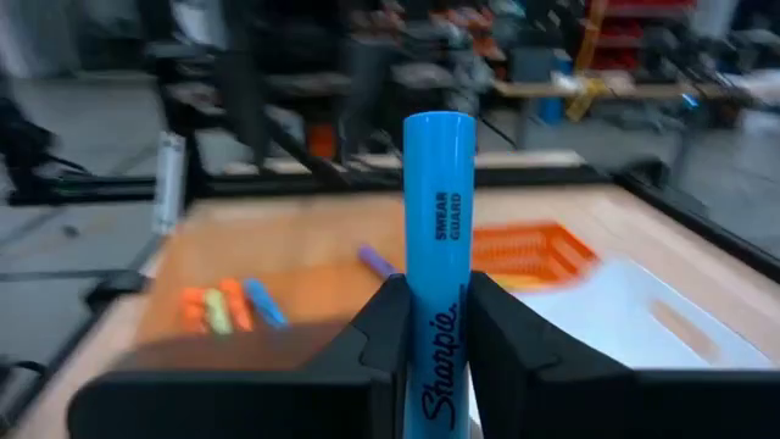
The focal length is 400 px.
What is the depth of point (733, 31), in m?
3.804
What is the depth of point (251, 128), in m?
0.216
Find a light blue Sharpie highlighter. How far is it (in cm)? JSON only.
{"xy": [435, 264], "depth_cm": 9.2}
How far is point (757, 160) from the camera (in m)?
3.222
